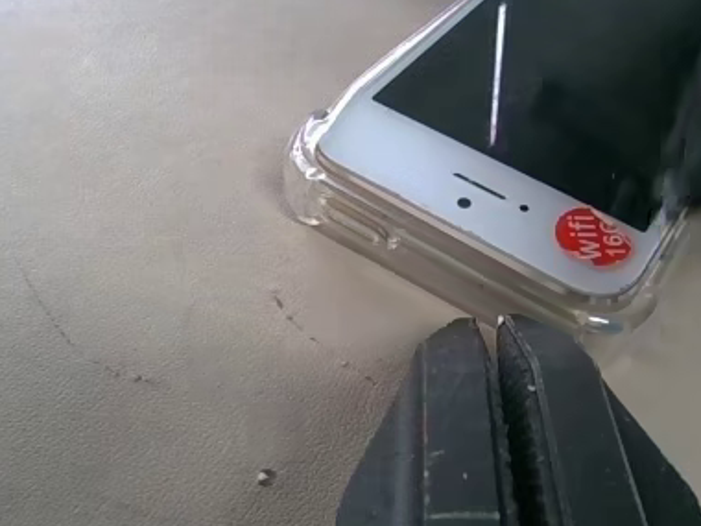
| distance between the surface at (646, 514) and the white smartphone seen at (574, 74) (m) | 0.090 |
| nearer item, the surface at (285, 19) vs the surface at (476, 307) | surface at (476, 307) |
| the surface at (321, 194) depth estimate (m) | 0.112 |
| the surface at (511, 370) distance from lens (m) | 0.084 |
